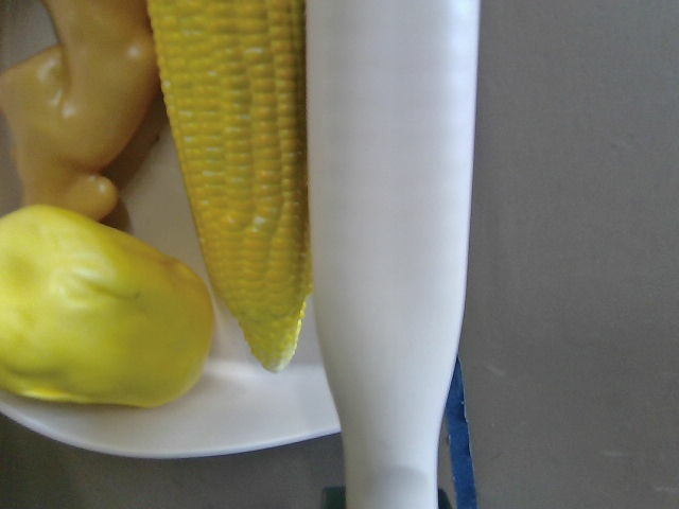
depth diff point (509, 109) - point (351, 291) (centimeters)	10
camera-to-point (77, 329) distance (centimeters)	15
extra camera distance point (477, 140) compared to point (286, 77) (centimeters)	8
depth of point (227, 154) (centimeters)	12
